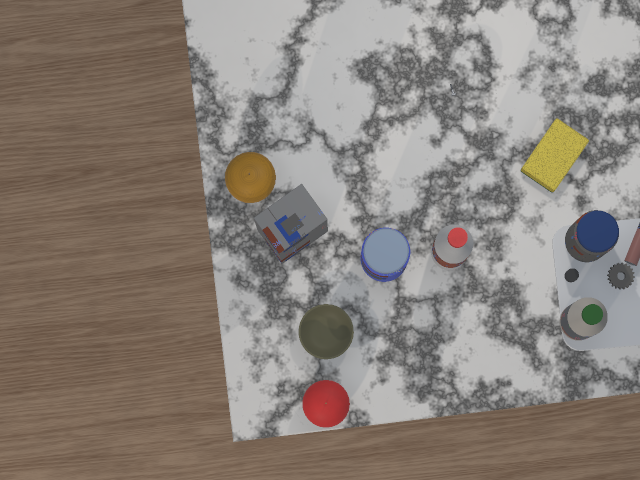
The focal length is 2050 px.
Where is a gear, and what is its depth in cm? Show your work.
Location: (620, 282)
Endpoints: (607, 279), (633, 272)
Span in the image = √((633 − 607)² + (279 − 272)²) = 27 px
Real span ≈ 4.2 cm
Depth = focal length × real span / span in the image = 2050 × 4.2 / 27 = 318.9 cm
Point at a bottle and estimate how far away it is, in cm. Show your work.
Location: (583, 319)
Endpoints: (575, 302), (591, 335)
Span in the image = √((591 − 575)² + (335 − 302)²) = 37 px
Real span ≈ 5.5 cm
Depth = focal length × real span / span in the image = 2050 × 5.5 / 37 = 304.7 cm
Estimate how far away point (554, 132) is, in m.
3.35
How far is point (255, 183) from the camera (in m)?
3.30
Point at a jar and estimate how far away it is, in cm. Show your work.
Location: (385, 254)
Endpoints: (361, 255), (409, 255)
Span in the image = 409 − 361 = 48 px
Real span ≈ 7.6 cm
Depth = focal length × real span / span in the image = 2050 × 7.6 / 48 = 324.6 cm
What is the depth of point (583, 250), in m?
3.06
